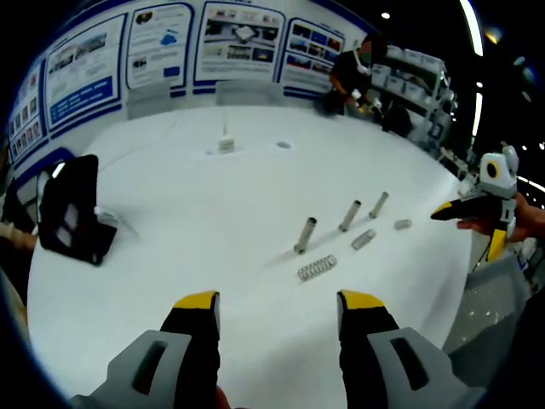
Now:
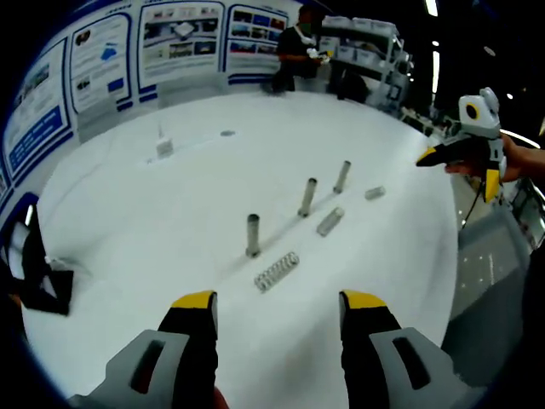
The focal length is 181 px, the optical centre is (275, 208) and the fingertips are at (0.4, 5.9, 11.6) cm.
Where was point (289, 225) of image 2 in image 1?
[331, 235]
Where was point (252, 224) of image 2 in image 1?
[310, 225]
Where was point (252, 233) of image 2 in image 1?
[306, 233]
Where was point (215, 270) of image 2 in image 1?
[261, 260]
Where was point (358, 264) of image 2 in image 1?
[379, 278]
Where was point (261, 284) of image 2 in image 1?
[304, 274]
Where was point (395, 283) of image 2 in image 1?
[404, 306]
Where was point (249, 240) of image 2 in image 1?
[302, 238]
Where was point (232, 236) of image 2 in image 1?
[280, 235]
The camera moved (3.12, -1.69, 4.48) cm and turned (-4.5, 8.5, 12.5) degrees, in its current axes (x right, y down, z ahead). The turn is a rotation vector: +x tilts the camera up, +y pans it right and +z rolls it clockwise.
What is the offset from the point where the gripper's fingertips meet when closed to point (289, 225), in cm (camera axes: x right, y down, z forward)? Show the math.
Same point in image 1: (331, 235)
Lens distortion: too large to triangulate
Depth ≈ 23.5 cm
Right of the camera = (x - centre x) × depth / focal length = (289 - 275) × 23.5 / 181 = 1.8 cm
Down from the camera = (y - centre y) × depth / focal length = (225 - 208) × 23.5 / 181 = 2.2 cm
From the fingertips = (right, down, depth) - fingertips = (1.8, 2.2, 23.5) - (0.4, 5.9, 11.6) = (1.4, -3.7, 11.9) cm
Between the fingers? no
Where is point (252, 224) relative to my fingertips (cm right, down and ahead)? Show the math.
Same point in image 1: (310, 225)
Lens distortion: small
Corrected for the turn = (310, 225) rotated by (4.5, -8.5, -12.5) degrees = (284, 206)
Parallax in x = 284 - 252 = 32 px
Pixels from centre = 284 - 275 = 9 px
Depth = (focal length × move right - pixels from centre × move ahead) / parallax = (181 × 3.12 - 9 × 4.48) / 32 = (564.72 - 40.32) / 32 = 524.4 / 32 = 16.4 cm
Right of the camera = (x - centre x) × depth / focal length = (252 - 275) × 16.4 / 181 = -2.1 cm
Down from the camera = (y - centre y) × depth / focal length = (224 - 208) × 16.4 / 181 = 1.4 cm
From the fingertips = (right, down, depth) - fingertips = (-2.1, 1.4, 16.4) - (0.4, 5.9, 11.6) = (-2.5, -4.5, 4.8) cm
Between the fingers? no
